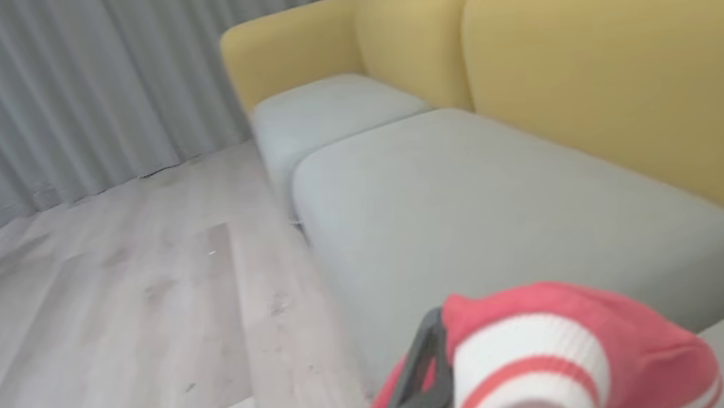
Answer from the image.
the spot at x=597, y=156 distance from lens - 1.06 m
the spot at x=132, y=238 z distance from camera - 2.53 m
depth reading for the spot at x=329, y=333 - 1.35 m
front-most of the spot at x=161, y=112, the spot at x=130, y=323 - The spot at x=130, y=323
measured depth of the spot at x=207, y=7 - 3.48 m
the spot at x=64, y=353 depth from viewpoint - 1.71 m
